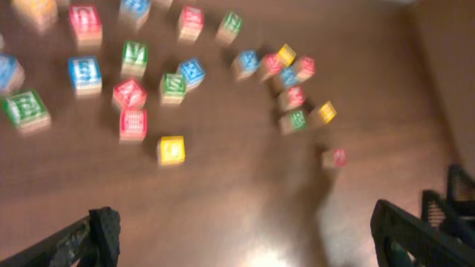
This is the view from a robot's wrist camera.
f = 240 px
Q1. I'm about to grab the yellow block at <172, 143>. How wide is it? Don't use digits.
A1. Thirty-two millimetres.

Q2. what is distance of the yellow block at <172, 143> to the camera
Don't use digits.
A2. Three hundred thirty-three millimetres.

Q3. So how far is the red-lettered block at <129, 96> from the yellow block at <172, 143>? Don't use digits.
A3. Eighty-four millimetres.

